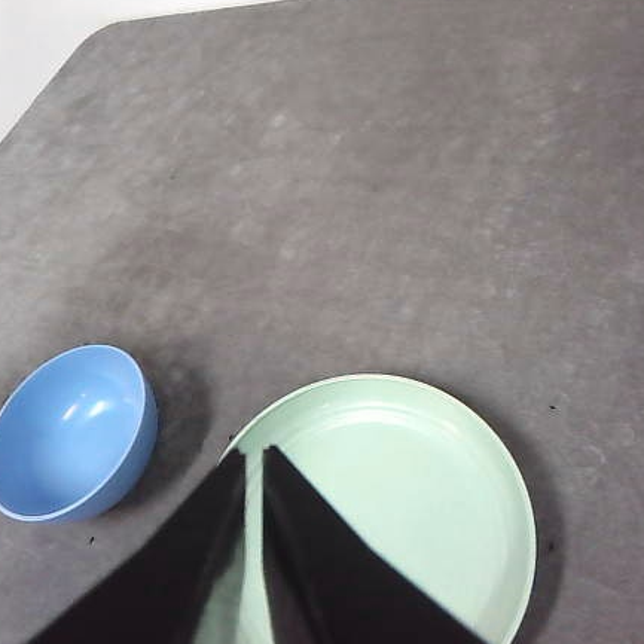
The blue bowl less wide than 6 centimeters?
No
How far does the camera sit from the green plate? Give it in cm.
40.6 centimeters
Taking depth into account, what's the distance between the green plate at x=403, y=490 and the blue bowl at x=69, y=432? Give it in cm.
26.7 centimeters
